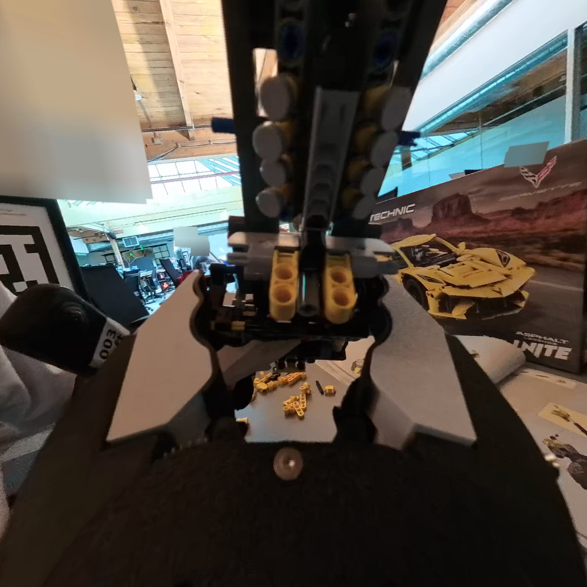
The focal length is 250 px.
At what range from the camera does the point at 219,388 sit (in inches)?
2.92

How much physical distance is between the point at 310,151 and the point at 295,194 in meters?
0.014

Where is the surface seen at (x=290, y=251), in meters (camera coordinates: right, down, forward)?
(-0.001, -0.014, 0.082)

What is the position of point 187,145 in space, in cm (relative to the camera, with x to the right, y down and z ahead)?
(-200.0, -280.2, 464.9)

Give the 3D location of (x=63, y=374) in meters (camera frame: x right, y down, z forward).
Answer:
(-0.307, 0.108, 0.329)

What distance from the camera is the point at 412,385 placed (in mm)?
69

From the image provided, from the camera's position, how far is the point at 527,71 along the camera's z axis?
2.965m

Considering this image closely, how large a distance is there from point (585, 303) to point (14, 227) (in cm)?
92.8

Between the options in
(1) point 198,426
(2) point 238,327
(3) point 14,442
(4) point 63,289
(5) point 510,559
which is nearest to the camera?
(5) point 510,559

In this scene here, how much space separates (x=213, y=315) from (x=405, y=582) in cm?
11.1

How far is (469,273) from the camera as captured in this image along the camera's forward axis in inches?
14.78

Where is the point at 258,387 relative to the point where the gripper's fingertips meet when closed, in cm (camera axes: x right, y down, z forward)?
(-5.6, 16.6, 24.2)

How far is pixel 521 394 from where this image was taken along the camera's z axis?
27.5 centimetres

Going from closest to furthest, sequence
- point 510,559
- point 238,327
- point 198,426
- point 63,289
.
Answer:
1. point 510,559
2. point 198,426
3. point 238,327
4. point 63,289

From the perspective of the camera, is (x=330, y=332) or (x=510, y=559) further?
(x=330, y=332)

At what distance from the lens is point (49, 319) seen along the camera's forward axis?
0.156m

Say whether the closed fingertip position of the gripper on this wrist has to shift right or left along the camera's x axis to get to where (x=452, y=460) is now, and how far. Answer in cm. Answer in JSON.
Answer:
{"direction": "right", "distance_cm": 3.5}

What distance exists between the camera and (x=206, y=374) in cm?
7.2

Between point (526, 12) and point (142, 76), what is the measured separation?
459.1 cm

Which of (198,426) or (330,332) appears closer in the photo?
(198,426)

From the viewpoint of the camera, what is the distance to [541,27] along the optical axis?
8.520 feet

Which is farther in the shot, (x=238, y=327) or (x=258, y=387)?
(x=258, y=387)

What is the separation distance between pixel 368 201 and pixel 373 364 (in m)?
0.049

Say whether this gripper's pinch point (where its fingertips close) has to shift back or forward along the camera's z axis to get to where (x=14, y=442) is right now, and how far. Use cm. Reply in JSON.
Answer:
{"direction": "forward", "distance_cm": 22.2}

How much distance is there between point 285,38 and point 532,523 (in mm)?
107

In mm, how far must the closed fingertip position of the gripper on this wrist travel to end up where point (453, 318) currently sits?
381

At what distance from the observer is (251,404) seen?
1.200 feet
